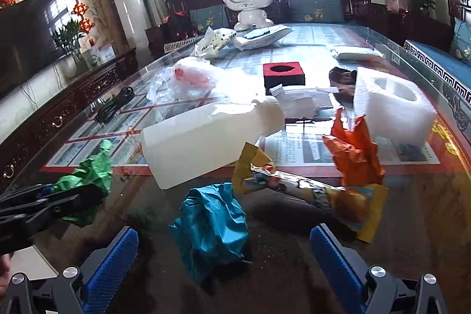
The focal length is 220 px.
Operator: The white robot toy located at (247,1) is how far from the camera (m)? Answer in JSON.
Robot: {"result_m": 0.847}
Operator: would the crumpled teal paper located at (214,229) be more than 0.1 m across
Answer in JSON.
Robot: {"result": false}
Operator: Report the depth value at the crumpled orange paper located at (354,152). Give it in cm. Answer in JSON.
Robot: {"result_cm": 12.8}
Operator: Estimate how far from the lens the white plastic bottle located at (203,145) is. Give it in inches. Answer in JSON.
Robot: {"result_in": 7.1}
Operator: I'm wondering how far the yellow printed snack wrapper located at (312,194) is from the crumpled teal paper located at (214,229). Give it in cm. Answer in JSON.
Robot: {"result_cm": 6.4}
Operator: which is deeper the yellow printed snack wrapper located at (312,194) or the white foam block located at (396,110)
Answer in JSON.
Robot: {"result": "white foam block"}
